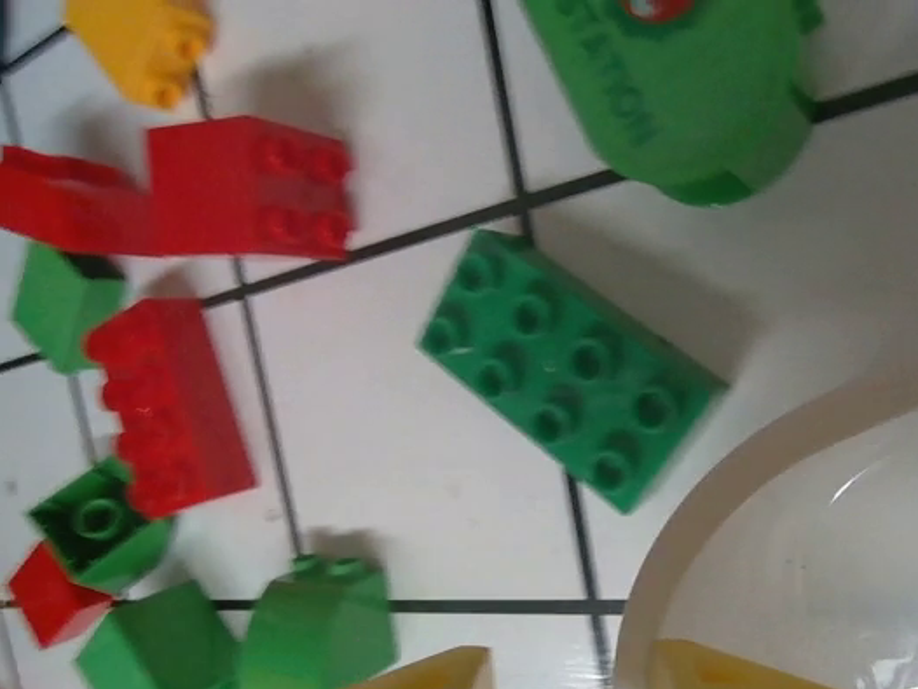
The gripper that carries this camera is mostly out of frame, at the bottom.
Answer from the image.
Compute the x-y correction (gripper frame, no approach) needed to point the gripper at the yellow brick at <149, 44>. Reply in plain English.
The gripper should go 11.6 centimeters to the left and 8.3 centimeters up.
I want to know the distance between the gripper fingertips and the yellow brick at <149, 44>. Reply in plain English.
I estimate 20.6 centimeters.
